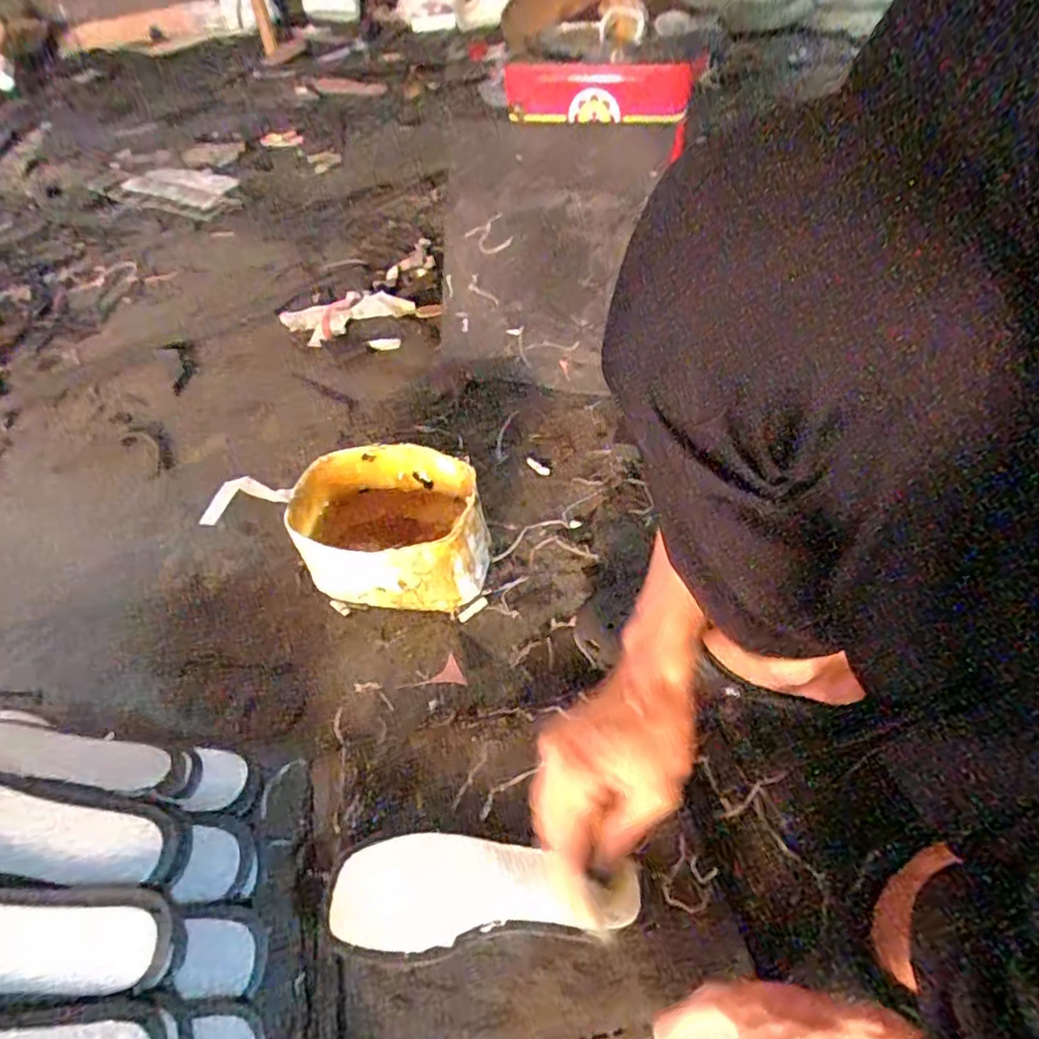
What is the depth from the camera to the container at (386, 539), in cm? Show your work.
Edges: (285, 530), (489, 530)
True size parallel to the image plane ≈ 22.1 cm
Size in the image = 489 - 285 = 204 px
Focal length ≈ 630 px
Depth = focal length * true size / size in the image = 630 * 22.1 / 204 = 68.2 cm
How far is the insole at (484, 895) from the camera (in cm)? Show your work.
Edges: (329, 897), (640, 897)
True size parallel to the image plane ≈ 23.4 cm
Size in the image = 640 - 329 = 311 px
Depth = focal length * true size / size in the image = 630 * 23.4 / 311 = 47.4 cm
